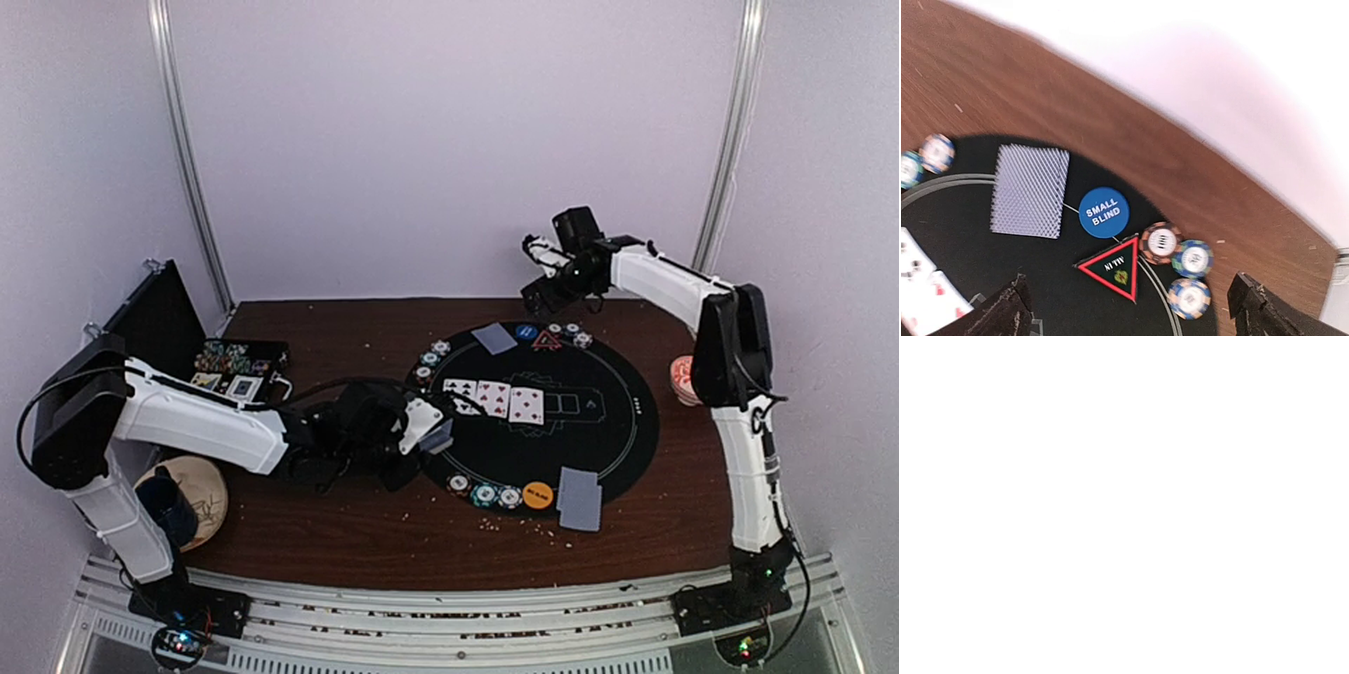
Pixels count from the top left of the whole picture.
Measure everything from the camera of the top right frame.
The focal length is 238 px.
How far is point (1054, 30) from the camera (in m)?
0.254
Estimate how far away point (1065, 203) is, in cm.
22.2
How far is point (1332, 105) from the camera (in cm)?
15.0
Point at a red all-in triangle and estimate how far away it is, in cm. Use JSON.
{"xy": [1116, 265], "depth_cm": 20.8}
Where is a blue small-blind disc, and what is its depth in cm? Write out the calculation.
Pixel: (1105, 212)
Edge pixels: (1104, 187), (1104, 238)
Span in the image = 238 - 187 = 51 px
Real span ~ 5.0 cm
Distance from the camera = focal length * real span / span in the image = 238 * 5.0 / 51 = 23.3 cm
